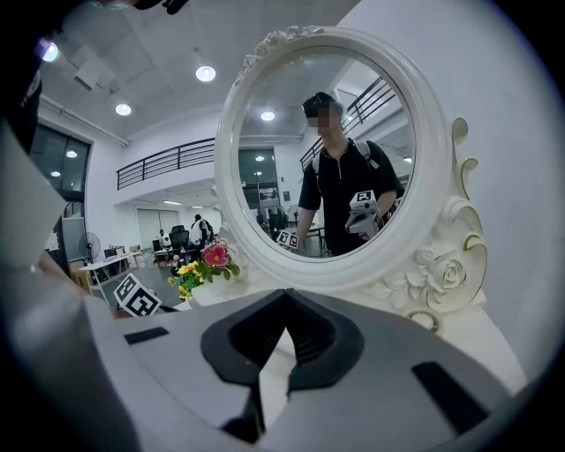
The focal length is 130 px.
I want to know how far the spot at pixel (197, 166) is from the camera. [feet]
10.7 ft
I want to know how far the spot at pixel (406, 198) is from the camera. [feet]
0.5 ft
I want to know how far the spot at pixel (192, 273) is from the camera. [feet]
1.4 ft
